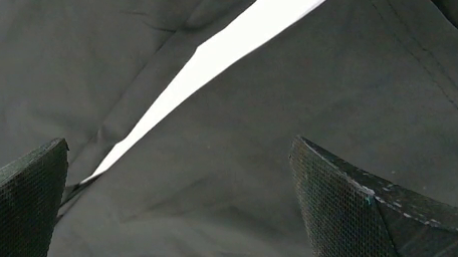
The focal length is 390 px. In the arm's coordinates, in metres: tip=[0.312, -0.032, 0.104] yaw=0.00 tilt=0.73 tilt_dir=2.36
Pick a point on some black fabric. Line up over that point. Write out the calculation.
Black fabric: pixel (189, 226)
Spot straight below the gripper: (266, 76)
Error right in the image ≈ -0.049 m
Error up in the image ≈ -0.127 m
Image right, in the arm's axes = (cos(yaw), sin(yaw)) = (cos(0.00), sin(0.00)) = (1.000, 0.000)
Image up, in the arm's axes = (-sin(yaw), cos(yaw)) = (0.000, 1.000)
Move = error right · image right + error up · image up = -0.049 · (1.000, 0.000) + (-0.127) · (0.000, 1.000) = (-0.049, -0.127) m
Goal = tip + move = (0.312, -0.032) + (-0.049, -0.127) = (0.263, -0.159) m
Distance to move = √((-0.049)² + (-0.127)²) = 0.136 m
Lined up before moving (within 0.02 m)? 0.136 ≥ 0.02, so no
